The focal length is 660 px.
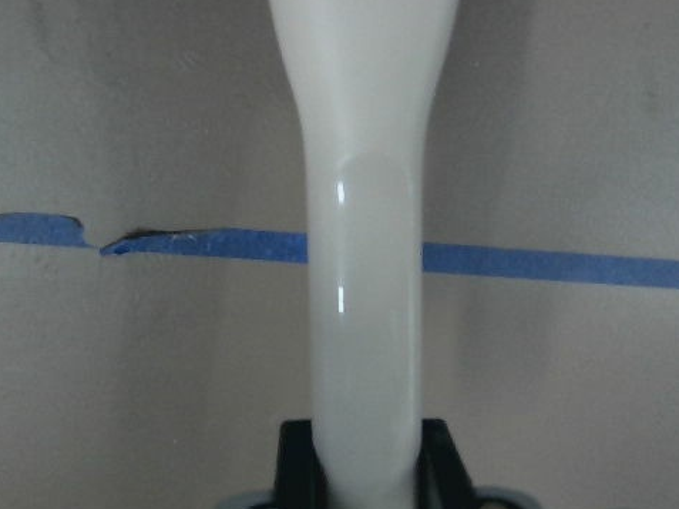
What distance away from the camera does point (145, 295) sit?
20.0 cm

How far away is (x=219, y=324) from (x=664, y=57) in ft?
0.486

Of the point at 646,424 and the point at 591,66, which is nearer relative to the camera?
the point at 591,66

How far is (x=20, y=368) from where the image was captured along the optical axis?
208 millimetres

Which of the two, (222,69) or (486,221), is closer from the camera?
(222,69)

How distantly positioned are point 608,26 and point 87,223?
15.3 centimetres

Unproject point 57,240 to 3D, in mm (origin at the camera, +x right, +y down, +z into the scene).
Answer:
(-82, -4, 189)

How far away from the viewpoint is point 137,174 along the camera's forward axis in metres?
0.182

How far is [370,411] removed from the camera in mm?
136

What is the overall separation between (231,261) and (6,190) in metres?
0.066

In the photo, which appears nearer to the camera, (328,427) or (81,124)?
(328,427)

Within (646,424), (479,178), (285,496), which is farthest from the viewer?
(646,424)

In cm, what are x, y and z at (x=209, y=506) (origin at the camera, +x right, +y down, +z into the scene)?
(-4.7, 9.1, 24.1)

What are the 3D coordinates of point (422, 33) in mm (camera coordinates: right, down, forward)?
(15, -41, 122)

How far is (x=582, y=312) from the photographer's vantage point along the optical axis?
215mm

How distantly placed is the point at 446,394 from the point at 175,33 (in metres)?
0.143

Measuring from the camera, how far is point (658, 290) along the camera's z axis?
213mm

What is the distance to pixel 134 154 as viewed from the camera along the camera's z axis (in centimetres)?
17.9

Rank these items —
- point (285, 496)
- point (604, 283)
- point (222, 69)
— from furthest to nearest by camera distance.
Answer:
point (604, 283)
point (222, 69)
point (285, 496)

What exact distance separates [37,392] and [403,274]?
143mm

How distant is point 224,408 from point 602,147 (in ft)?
0.470

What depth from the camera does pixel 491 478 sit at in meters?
0.245

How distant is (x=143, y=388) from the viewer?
21.5cm
